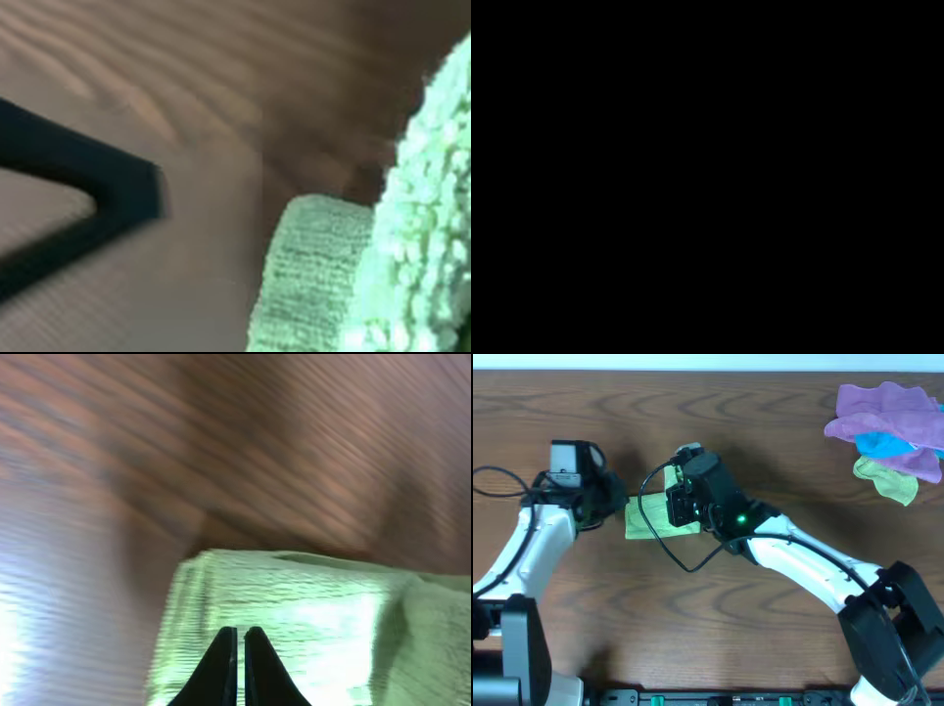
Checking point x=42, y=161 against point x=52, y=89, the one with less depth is point x=42, y=161.
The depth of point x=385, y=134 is 24.9 cm.
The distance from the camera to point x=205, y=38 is 32.1 cm.
